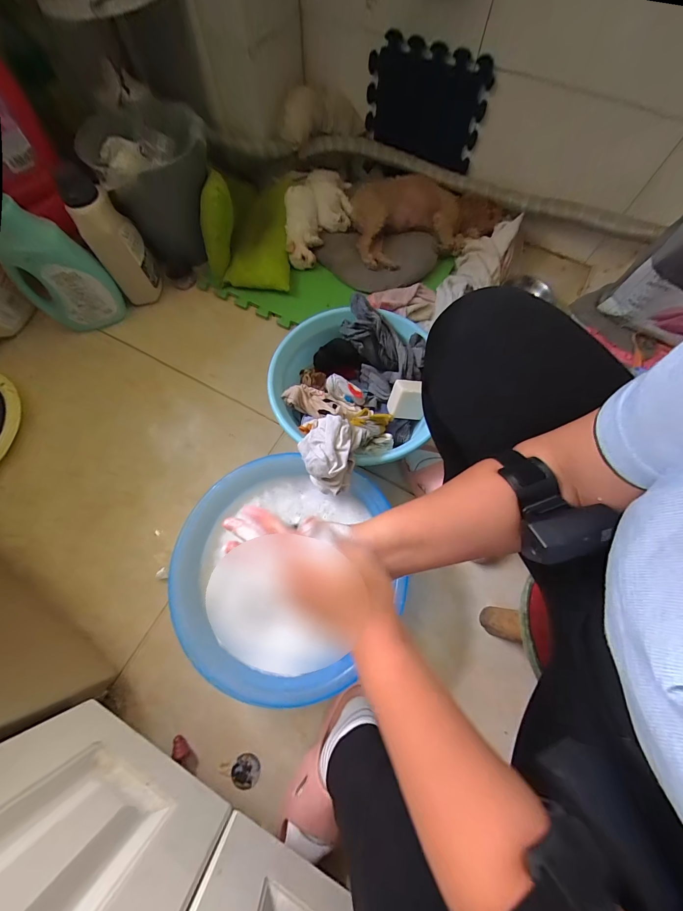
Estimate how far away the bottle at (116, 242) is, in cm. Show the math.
Opposite edges: (59, 167), (159, 300)
True size ≈ 37.8 cm
Apparent size = sqrt((159 - 59)^2 + (300 - 167)^2) = 166 px
Focal length ≈ 330 px
Distance = focal length * true size / apparent size = 330 * 37.8 / 166 = 75.1 cm
